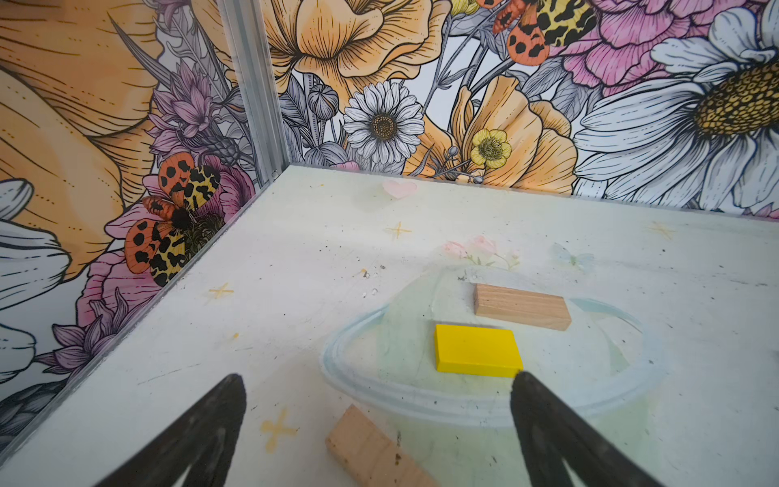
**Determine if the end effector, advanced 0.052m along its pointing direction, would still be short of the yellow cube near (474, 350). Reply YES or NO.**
YES

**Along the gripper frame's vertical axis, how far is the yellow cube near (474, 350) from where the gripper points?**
0.077m down

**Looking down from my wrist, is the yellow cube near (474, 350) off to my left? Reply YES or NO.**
NO

